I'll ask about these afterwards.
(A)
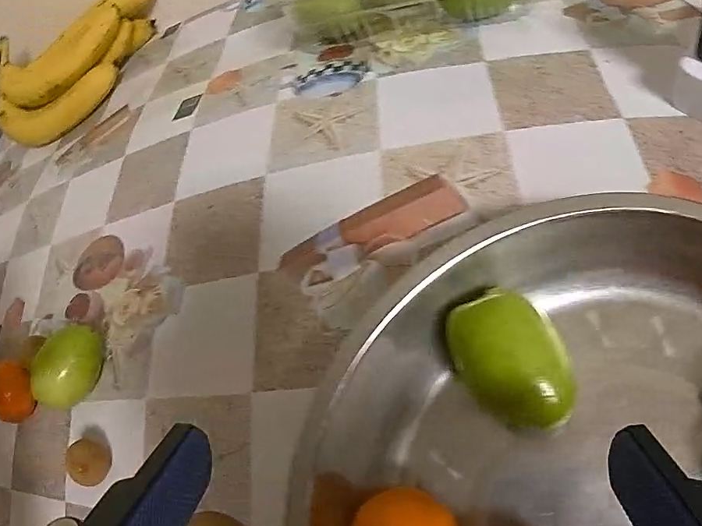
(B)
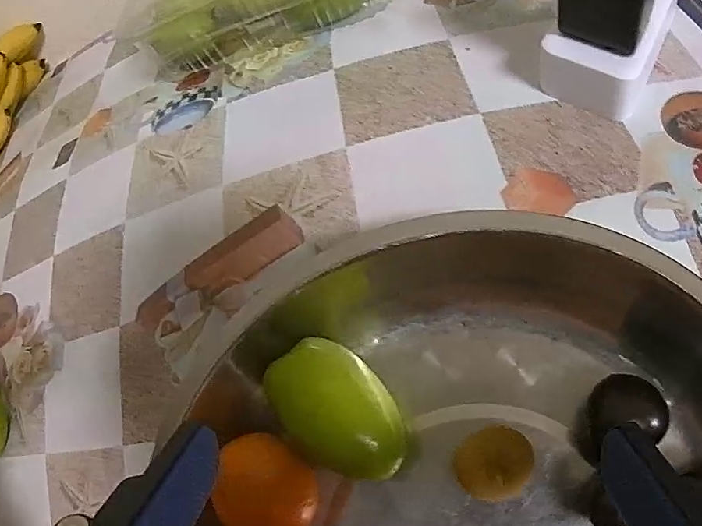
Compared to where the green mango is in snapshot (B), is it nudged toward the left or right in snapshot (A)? Right.
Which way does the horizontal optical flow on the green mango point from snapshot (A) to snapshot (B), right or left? Left.
